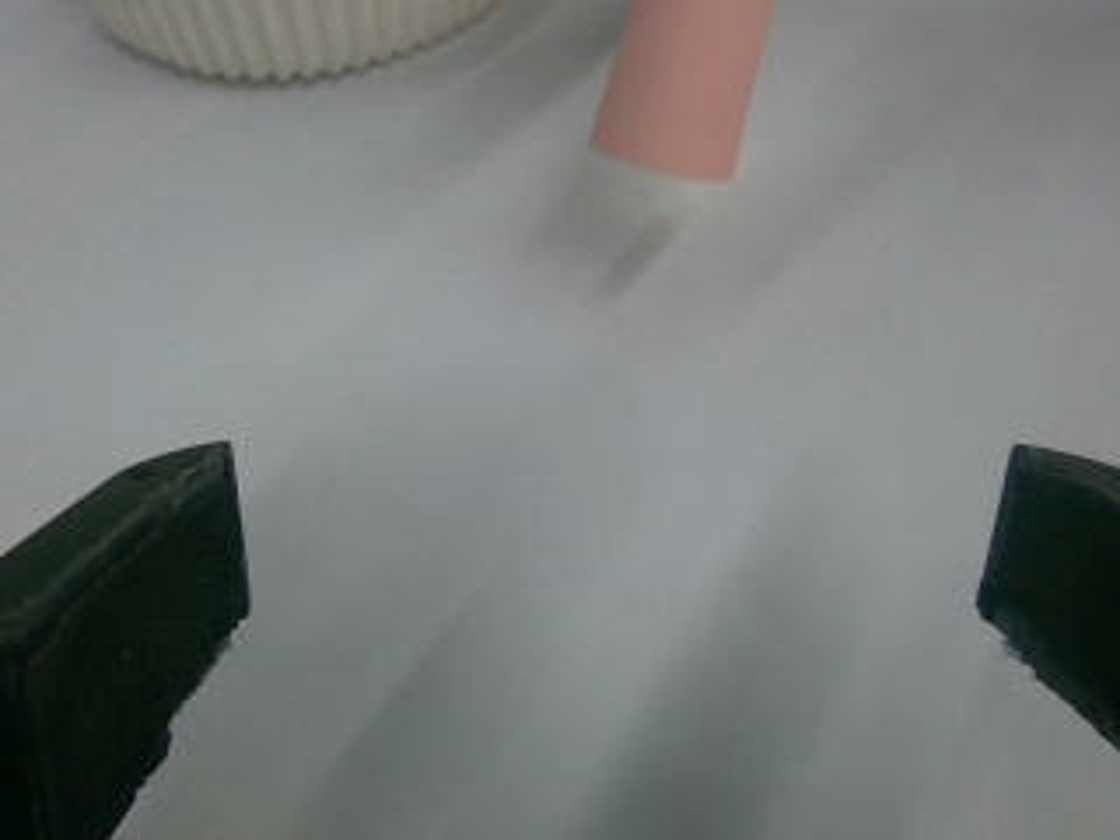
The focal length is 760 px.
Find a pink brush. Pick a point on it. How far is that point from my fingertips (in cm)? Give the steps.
Where the fingertips would meet: pixel (611, 470), depth ≈ 11.4 cm
Pink brush: pixel (677, 96), depth ≈ 14.4 cm
Ahead = object depth − fingertip depth = 14.4 − 11.4 = 3.0 cm
Right of the fingertips ≈ 1.5 cm
Down from the fingertips ≈ -6.9 cm
Straight-line distance = √(ahead² + right² + down²) = √(3.0² + 1.5² + (-6.9)²) = 7.7 cm
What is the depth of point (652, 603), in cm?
13.8
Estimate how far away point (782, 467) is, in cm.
15.5
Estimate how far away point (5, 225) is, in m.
0.184
